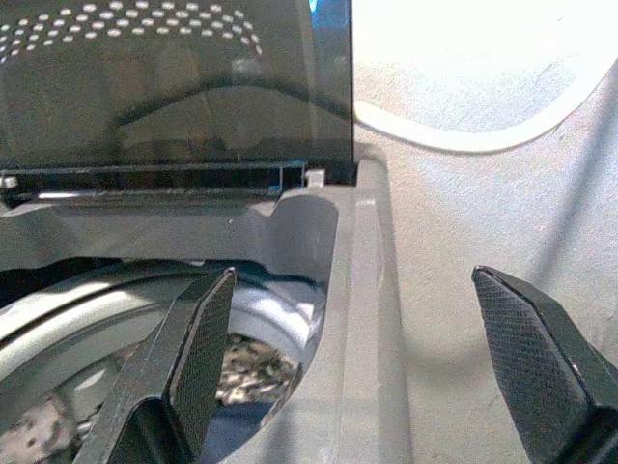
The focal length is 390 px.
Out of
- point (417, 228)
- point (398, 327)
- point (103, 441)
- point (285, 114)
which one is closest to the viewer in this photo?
point (103, 441)

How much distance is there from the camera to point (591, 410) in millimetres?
65

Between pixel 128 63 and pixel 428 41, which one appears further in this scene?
pixel 428 41

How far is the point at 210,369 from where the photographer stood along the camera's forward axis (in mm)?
89

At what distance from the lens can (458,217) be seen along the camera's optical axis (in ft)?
1.66

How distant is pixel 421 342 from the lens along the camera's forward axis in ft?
1.95

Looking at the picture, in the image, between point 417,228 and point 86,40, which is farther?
point 417,228

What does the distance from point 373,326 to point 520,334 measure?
0.09m

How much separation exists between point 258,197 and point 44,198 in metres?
0.24

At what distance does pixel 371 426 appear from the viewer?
137 mm

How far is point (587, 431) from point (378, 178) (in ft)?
0.91

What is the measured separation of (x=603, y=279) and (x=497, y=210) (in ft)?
0.55

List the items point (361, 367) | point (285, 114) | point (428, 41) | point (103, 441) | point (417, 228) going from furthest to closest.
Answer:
point (417, 228)
point (428, 41)
point (285, 114)
point (361, 367)
point (103, 441)

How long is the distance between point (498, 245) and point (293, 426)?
45.0 cm

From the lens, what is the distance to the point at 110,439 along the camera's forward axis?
0.06 m

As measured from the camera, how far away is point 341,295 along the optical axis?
0.20 m

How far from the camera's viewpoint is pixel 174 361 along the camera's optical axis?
2.82 inches

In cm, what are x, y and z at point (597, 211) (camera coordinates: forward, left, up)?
(46.9, -34.8, 1.9)

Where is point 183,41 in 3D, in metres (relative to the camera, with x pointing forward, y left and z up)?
(0.335, 0.108, 0.160)

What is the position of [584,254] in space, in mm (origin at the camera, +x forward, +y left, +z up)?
(493, -350, -35)

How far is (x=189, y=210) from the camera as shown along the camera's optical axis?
38.0 centimetres

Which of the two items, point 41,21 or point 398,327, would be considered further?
point 41,21

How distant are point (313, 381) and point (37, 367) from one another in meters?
0.45
